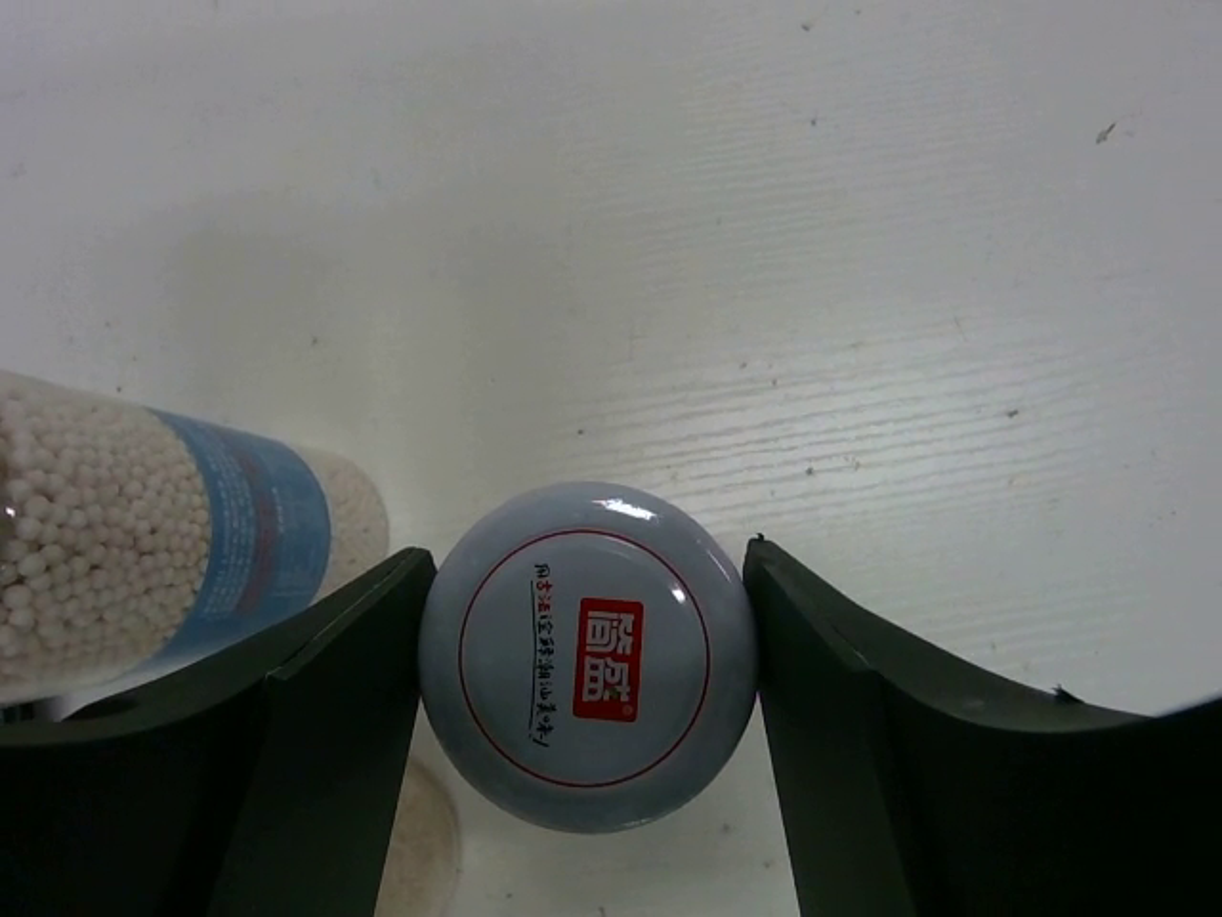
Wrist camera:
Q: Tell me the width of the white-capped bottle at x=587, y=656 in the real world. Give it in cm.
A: 5.7
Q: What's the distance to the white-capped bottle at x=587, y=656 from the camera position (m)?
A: 0.123
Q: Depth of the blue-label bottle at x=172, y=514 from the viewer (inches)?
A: 5.5
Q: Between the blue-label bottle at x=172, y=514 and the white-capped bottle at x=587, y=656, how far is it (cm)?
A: 8.2
